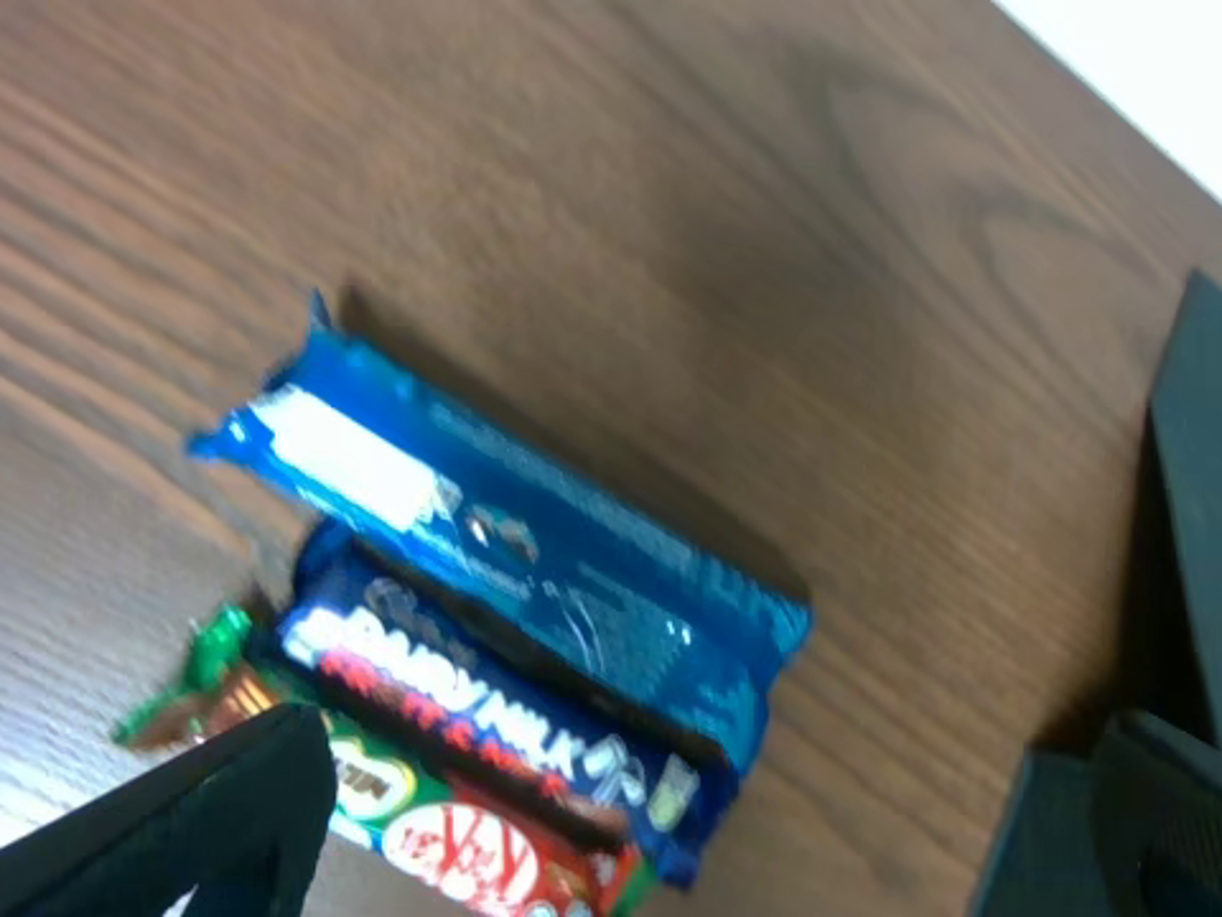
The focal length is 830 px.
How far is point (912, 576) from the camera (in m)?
0.31
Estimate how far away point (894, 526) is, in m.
0.31
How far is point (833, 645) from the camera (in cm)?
29.0
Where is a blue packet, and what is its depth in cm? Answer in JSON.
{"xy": [350, 434], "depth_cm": 20.2}
